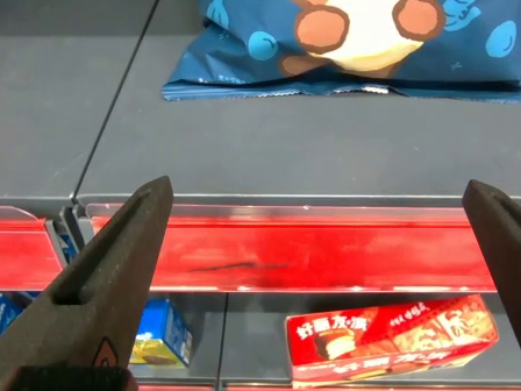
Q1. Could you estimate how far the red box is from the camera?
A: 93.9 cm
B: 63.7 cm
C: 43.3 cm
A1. C: 43.3 cm

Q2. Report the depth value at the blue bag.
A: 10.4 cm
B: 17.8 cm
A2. B: 17.8 cm

